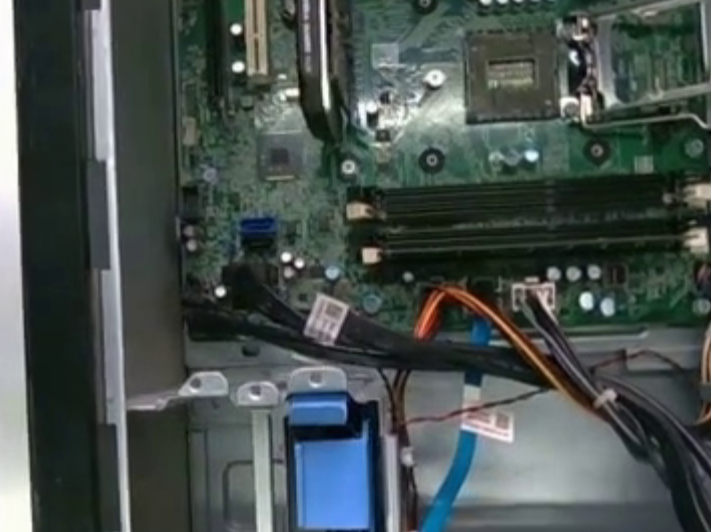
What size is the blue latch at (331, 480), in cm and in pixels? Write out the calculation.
Physical span ≈ 4.1 cm
Edges: (331, 395), (331, 531)
Span in pixels = 531 - 395 = 136 px
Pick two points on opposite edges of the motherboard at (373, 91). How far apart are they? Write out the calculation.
Physical span ≈ 23.9 cm
Edges: (179, 91), (707, 91)
Span in pixels = 707 - 179 = 528 px
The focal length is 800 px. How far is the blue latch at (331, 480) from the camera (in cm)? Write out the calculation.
Distance from the camera = focal length · physical span / span in pixels = 800 · 4.1 / 136 = 24.1 cm
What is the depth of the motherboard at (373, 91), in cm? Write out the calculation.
Distance from the camera = focal length · physical span / span in pixels = 800 · 23.9 / 528 = 36.2 cm
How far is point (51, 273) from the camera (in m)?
0.226
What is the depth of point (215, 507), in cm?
39.3
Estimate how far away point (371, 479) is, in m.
0.240
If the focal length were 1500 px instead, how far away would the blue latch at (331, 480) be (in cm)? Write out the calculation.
Distance from the camera = focal length · physical span / span in pixels = 1500 · 4.1 / 136 = 45.2 cm
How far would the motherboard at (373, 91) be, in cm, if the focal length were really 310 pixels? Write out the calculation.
Distance from the camera = focal length · physical span / span in pixels = 310 · 23.9 / 528 = 14.0 cm
